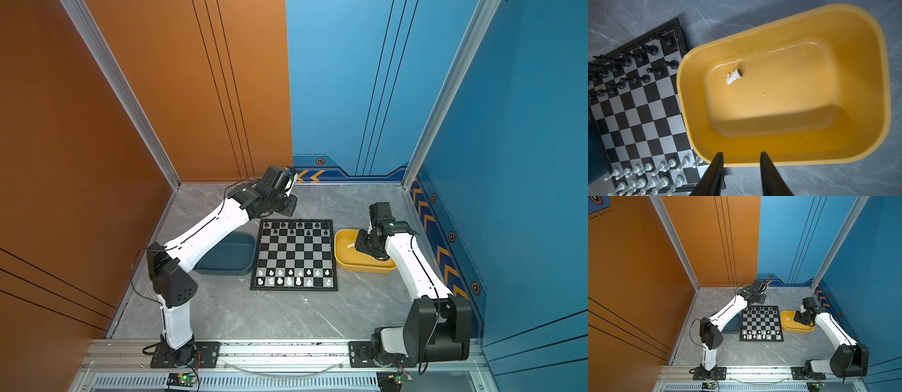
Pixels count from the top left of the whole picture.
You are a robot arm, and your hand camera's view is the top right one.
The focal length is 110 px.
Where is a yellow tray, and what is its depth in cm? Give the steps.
Pixel: (868, 85)
Endpoints: (772, 22), (802, 165)
Size in the image = sqrt((802 - 772)^2 + (165 - 22)^2) = 146 px
Physical size: about 16.4 cm
Distance from the camera = focal length * physical size / size in the image = 110 * 16.4 / 146 = 12.4 cm
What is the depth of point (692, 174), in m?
0.232
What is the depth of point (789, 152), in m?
0.152
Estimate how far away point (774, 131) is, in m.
0.200
